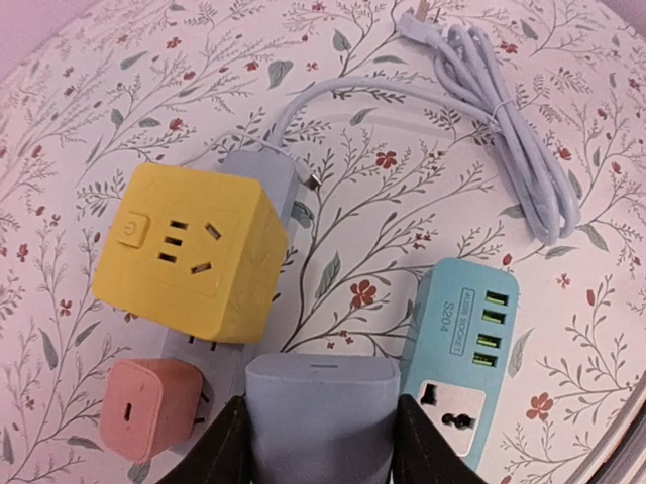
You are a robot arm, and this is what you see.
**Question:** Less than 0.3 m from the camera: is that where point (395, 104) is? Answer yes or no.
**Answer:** Yes

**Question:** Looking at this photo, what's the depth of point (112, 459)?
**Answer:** About 0.164 m

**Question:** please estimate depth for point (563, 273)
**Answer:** About 0.184 m

